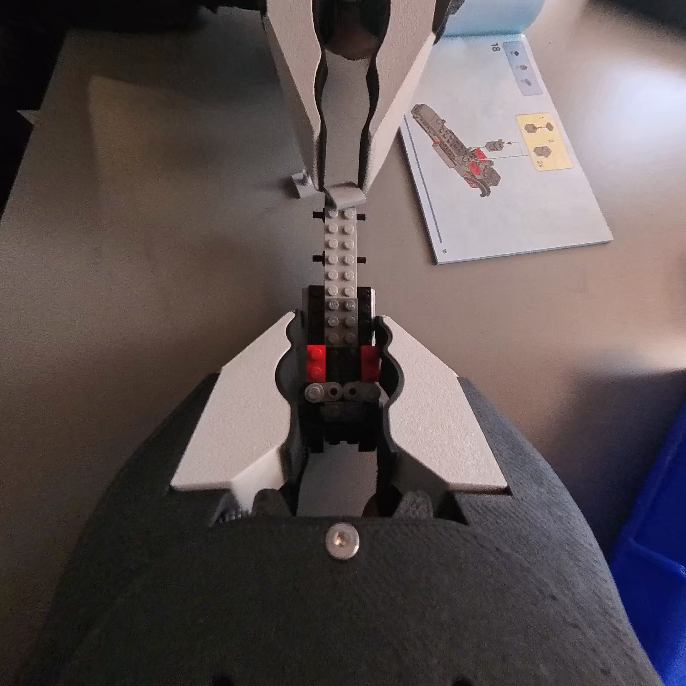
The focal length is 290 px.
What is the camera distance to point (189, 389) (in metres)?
0.152

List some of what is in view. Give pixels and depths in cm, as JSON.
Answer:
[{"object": "open instruction booklet", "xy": [501, 193], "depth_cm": 19.8}, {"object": "lego model", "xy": [341, 282], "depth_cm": 14.3}]

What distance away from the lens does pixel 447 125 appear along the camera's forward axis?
0.209 meters

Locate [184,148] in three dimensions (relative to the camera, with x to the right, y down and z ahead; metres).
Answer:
(-0.105, -0.129, 0.191)

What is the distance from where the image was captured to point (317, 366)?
125 mm

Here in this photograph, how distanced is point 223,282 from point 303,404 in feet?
0.305

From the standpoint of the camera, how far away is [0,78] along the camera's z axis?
7.88 inches

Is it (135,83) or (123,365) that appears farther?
(135,83)

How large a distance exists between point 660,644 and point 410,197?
22.8 cm

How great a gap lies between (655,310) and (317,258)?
0.710ft

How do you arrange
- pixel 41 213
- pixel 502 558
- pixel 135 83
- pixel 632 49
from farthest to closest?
pixel 632 49
pixel 135 83
pixel 41 213
pixel 502 558

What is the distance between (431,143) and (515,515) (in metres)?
0.230

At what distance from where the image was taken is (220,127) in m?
0.197

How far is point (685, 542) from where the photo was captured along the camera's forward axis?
108mm

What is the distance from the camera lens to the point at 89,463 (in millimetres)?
140

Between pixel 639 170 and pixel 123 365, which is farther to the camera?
pixel 639 170

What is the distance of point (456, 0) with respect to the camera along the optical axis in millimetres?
209

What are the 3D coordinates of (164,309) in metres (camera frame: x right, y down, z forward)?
(-0.101, -0.019, 0.163)
